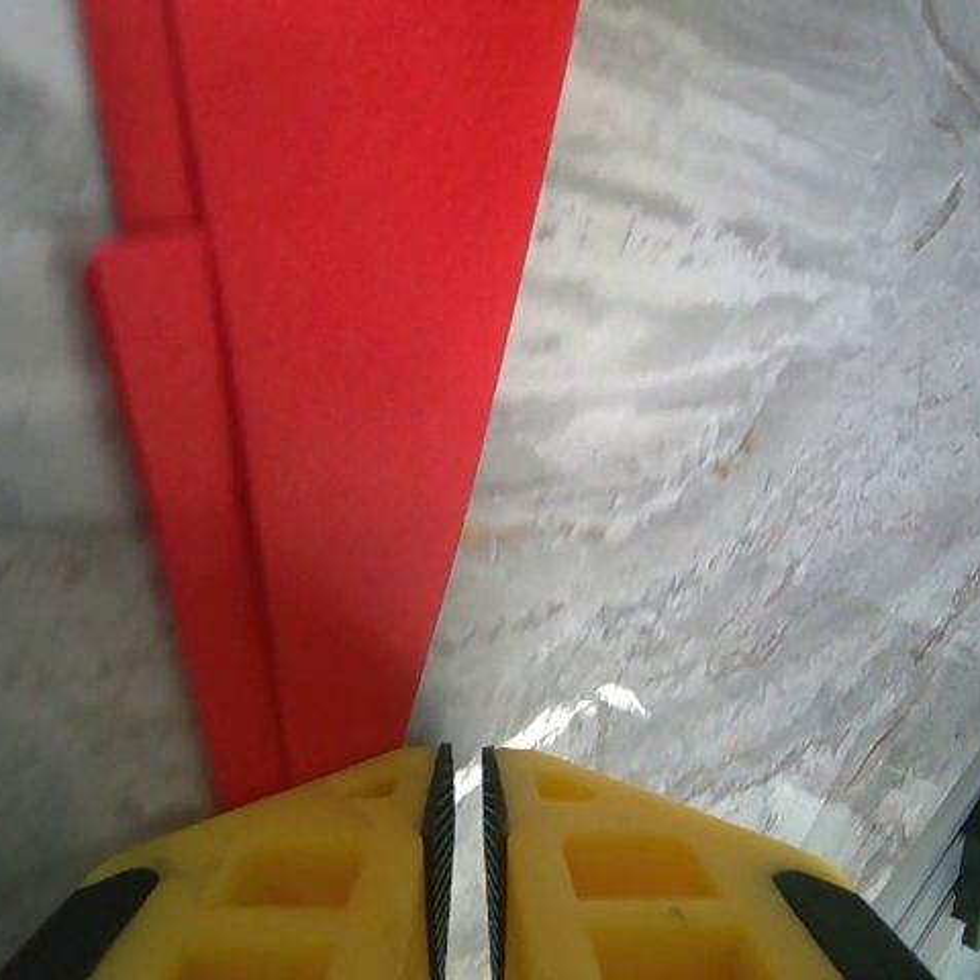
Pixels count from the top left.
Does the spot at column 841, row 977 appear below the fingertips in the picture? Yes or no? Yes
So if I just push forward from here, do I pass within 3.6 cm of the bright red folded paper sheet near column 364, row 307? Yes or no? No
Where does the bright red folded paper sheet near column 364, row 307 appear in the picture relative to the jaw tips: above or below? Above
